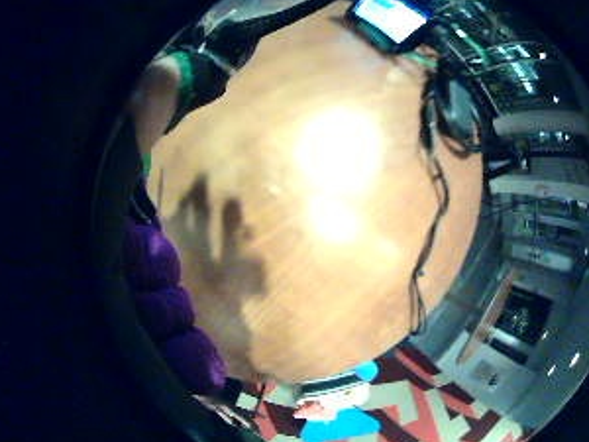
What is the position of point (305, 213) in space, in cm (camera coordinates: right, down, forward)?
(0.9, -0.7, 13.4)

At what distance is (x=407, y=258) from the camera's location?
0.153 metres

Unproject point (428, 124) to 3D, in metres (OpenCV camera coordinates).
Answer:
(0.173, -0.136, 0.122)

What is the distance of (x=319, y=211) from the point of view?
13.6 centimetres

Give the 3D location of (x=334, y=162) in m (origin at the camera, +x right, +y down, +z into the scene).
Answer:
(0.036, -0.056, 0.132)

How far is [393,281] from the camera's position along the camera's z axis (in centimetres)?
15.5

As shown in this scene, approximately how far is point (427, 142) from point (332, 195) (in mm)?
162

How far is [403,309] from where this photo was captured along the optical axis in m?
0.163

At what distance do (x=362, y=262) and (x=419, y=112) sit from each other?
226 mm

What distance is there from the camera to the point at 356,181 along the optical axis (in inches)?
5.34

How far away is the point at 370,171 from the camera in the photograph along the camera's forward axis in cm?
13.6

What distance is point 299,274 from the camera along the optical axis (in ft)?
0.460

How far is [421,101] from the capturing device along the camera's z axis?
0.410 ft

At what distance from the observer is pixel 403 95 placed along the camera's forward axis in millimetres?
124

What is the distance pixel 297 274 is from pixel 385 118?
201mm

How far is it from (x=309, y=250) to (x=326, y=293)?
54mm

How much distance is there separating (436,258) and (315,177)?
222 millimetres

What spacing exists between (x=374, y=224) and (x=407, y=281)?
0.358 feet
